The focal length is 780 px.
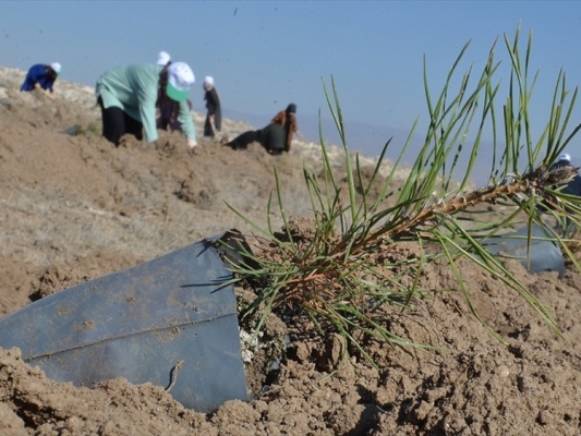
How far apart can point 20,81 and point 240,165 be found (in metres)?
15.7

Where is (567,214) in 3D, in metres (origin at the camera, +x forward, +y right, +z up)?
(1.89, 0.67, 0.01)

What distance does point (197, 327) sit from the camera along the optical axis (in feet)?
6.84

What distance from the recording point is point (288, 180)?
9566 mm

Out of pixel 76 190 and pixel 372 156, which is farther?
pixel 372 156

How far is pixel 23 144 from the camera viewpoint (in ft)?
21.3

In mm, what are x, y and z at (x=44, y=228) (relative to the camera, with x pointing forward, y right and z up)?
(4614, -1437, -60)

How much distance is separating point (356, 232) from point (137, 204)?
4.34m

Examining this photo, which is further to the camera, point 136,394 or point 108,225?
point 108,225

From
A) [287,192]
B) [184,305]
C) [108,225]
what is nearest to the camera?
[184,305]

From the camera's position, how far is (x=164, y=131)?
11.3m

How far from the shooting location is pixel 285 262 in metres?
2.32

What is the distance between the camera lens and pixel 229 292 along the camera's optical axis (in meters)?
2.17

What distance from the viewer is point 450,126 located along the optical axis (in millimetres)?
2043

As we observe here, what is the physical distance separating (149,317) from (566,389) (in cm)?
105

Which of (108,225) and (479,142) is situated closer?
(479,142)

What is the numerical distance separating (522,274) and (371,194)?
219 inches

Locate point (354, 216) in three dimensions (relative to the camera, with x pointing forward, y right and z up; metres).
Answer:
(2.15, 0.18, 0.00)

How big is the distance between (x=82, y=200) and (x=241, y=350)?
158 inches

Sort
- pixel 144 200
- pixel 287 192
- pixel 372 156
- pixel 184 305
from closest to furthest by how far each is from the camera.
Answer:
pixel 184 305 → pixel 144 200 → pixel 287 192 → pixel 372 156

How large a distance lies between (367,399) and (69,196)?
4.33 meters

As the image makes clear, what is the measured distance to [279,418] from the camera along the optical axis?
71.8 inches

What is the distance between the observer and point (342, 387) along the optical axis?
2066 mm
